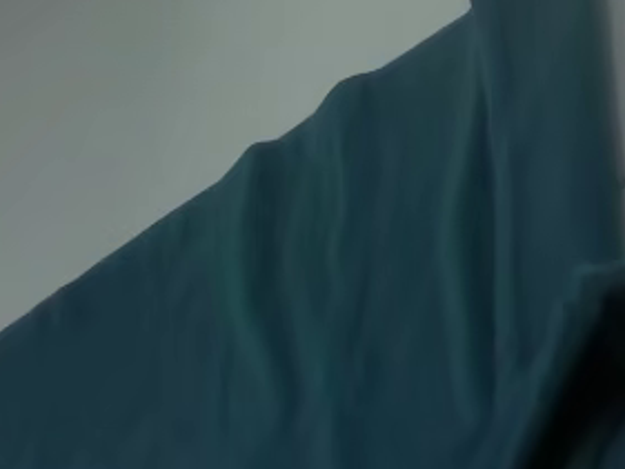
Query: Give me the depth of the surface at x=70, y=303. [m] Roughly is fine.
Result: Depth: 0.65 meters.
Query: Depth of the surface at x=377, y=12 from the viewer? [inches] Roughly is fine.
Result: Roughly 23 inches.
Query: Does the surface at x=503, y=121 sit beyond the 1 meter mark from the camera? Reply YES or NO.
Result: NO
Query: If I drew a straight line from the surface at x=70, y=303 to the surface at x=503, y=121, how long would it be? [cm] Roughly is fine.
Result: Just about 28 centimeters.
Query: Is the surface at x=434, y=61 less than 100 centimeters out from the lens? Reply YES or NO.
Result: YES
